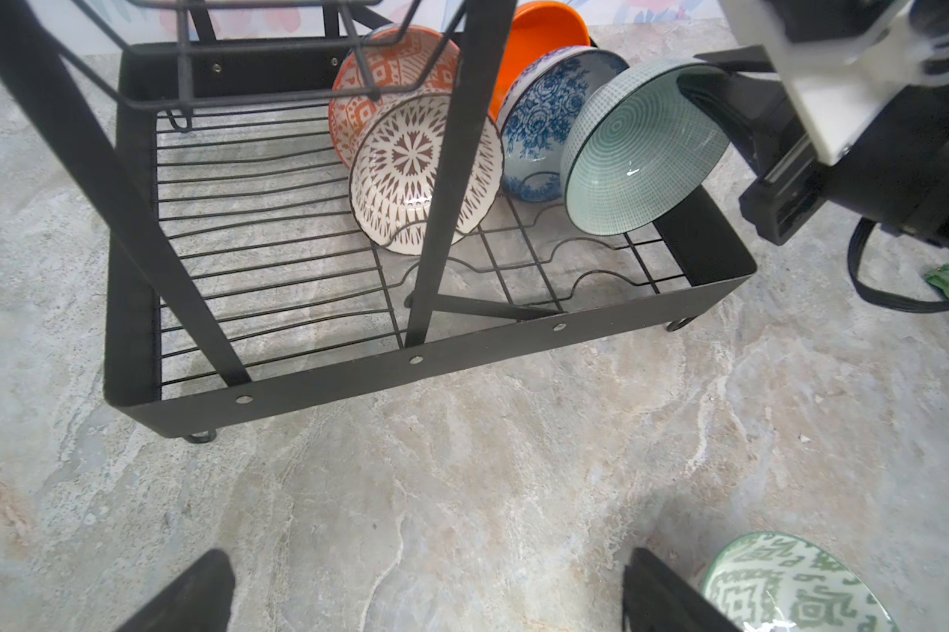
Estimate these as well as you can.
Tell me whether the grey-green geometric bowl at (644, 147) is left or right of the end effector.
Confirmed: right.
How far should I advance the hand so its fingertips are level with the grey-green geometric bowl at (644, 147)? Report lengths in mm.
Still 255 mm.
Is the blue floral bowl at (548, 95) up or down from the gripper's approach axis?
For pointing at the blue floral bowl at (548, 95), the required vertical shift in the gripper's frame is up.
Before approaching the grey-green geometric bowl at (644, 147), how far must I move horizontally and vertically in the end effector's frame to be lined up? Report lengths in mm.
It's 160 mm to the right and 72 mm up.
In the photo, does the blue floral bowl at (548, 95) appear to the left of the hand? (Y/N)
N
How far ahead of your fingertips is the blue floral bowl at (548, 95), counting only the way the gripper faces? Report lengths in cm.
Close to 33.5 cm.
